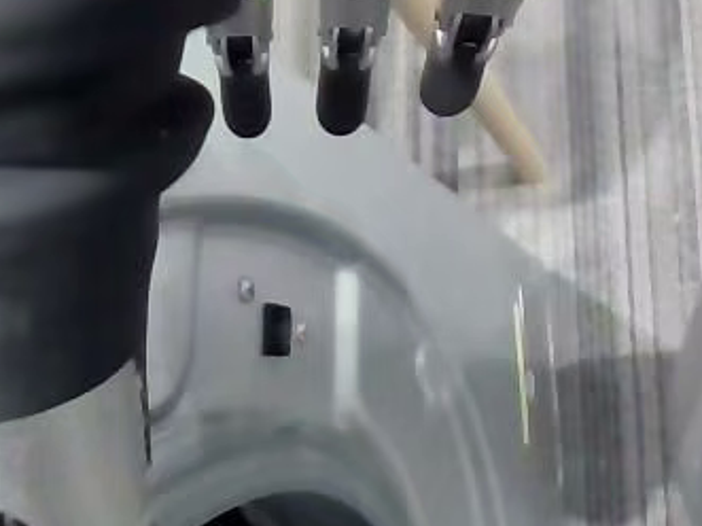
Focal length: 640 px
1. quick check: the point at (410, 520) or the point at (130, 499) closer to cam?
A. the point at (130, 499)
B. the point at (410, 520)
A.
2. Which is further off, the point at (266, 429) or the point at (183, 454)?
A. the point at (266, 429)
B. the point at (183, 454)
A.
3. Measure the straight-line distance from the point at (13, 478) to the point at (471, 412).
A. 32 cm
B. 48 cm
A.
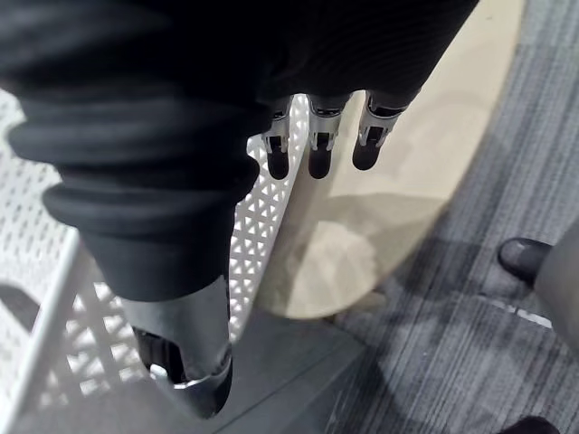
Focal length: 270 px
4. Which is further off, the point at (486, 404) or the point at (341, 234)?
A. the point at (341, 234)
B. the point at (486, 404)
B.
5. Measure the straight-line distance from the point at (341, 234) to the point at (507, 109).
A. 33 cm
B. 56 cm
B.
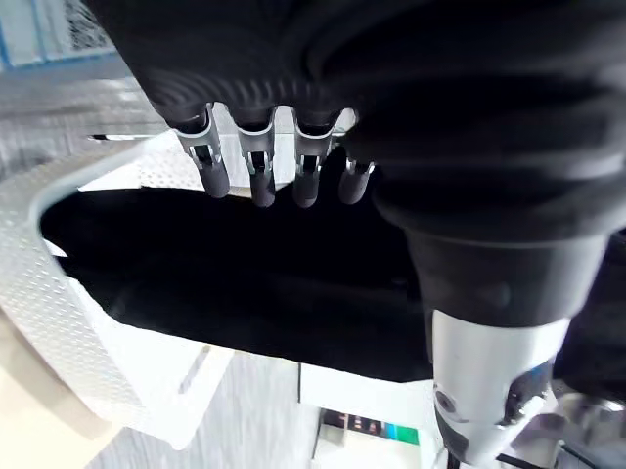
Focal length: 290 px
6. Which is further off, the point at (493, 446) or the point at (182, 63)?
A. the point at (182, 63)
B. the point at (493, 446)
B.
7. Measure the straight-line distance from the point at (494, 270) to the point at (335, 88).
A. 5 cm
B. 10 cm
C. 45 cm
D. 22 cm
A.
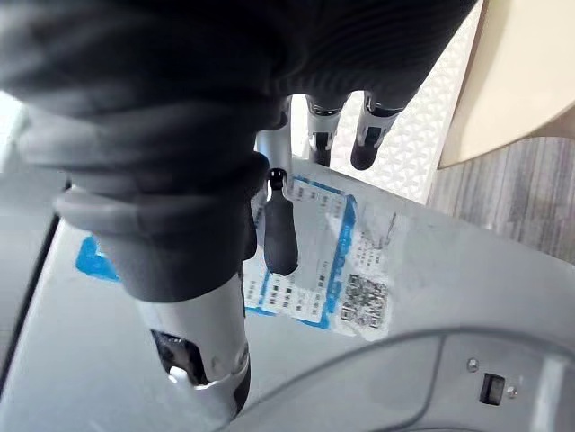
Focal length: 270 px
8. Which is further off, the point at (208, 336) or the point at (537, 161)?
A. the point at (208, 336)
B. the point at (537, 161)
B.
9. Measure the straight-line distance from the point at (24, 417) to the point at (537, 161).
A. 88 cm
B. 21 cm
C. 43 cm
A.
